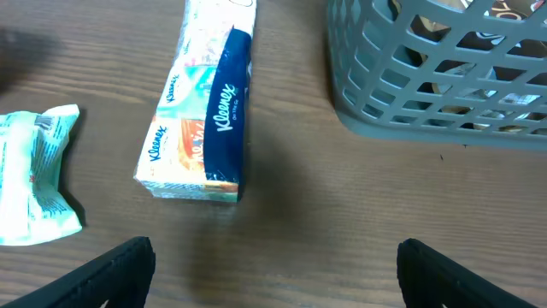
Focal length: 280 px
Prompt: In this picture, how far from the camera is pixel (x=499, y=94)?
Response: About 21.5 centimeters.

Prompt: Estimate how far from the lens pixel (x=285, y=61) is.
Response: About 34.2 centimeters.

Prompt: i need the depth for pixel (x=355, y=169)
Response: About 28.0 centimeters.

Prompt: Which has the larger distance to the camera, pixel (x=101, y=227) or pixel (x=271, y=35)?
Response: Pixel (x=271, y=35).

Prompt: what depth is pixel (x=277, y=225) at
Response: About 24.4 centimeters.

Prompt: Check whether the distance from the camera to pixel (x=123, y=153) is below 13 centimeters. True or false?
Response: False.

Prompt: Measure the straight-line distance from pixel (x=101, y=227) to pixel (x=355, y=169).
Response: About 23.4 centimeters.

